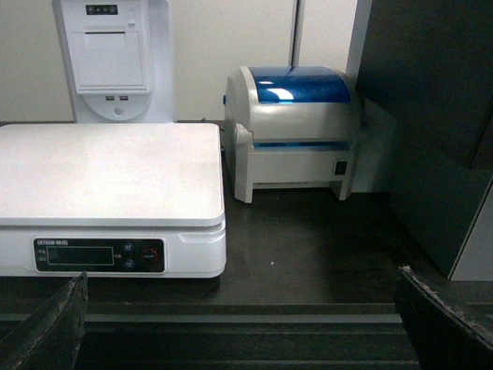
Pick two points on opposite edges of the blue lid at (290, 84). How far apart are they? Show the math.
Physical size: about 11.9 cm
Edges: (255, 84), (345, 84)
Size in pixels = 345 - 255 = 90 px
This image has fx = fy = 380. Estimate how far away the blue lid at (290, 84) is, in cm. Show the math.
Distance from the camera = focal length * physical size / size in pixels = 380 * 11.9 / 90 = 50.2 cm
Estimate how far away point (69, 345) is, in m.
0.090
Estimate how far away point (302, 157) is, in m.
0.521
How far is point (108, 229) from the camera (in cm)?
36.9
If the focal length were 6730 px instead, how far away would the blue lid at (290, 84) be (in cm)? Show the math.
Distance from the camera = focal length * physical size / size in pixels = 6730 * 11.9 / 90 = 889.9 cm
